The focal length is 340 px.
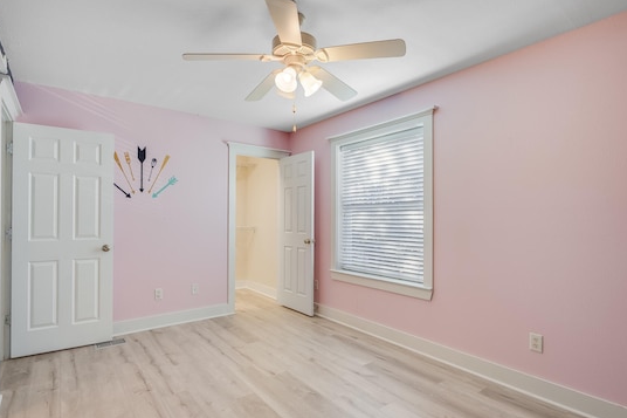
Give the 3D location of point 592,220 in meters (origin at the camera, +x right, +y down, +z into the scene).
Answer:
(1.76, 0.08, 2.23)

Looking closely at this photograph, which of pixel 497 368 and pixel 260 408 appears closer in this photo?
pixel 260 408

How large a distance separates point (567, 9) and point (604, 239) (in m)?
1.39

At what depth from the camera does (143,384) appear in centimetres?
243

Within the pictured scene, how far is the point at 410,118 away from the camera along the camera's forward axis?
330 centimetres

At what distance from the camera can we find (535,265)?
2.47 m

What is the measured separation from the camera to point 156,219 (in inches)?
149

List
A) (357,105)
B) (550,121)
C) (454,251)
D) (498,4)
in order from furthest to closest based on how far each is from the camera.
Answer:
1. (357,105)
2. (454,251)
3. (550,121)
4. (498,4)

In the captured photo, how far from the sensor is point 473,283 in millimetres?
2810

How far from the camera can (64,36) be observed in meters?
2.32

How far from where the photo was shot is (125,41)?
238 centimetres

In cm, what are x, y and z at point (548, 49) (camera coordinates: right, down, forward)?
(160, -109, 245)

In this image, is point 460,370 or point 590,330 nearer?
point 590,330

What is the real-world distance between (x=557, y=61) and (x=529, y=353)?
79.6 inches

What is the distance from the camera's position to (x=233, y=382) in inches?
98.4

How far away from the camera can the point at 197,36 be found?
2342 mm

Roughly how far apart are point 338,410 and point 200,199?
9.33 ft

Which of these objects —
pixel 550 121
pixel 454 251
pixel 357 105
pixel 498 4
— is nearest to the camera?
pixel 498 4

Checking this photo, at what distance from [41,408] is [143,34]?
253cm

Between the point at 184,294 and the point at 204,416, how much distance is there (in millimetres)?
2071

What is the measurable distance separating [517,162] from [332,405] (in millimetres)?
2170

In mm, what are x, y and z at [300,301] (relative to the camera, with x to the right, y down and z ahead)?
(-181, 1196, 4359)
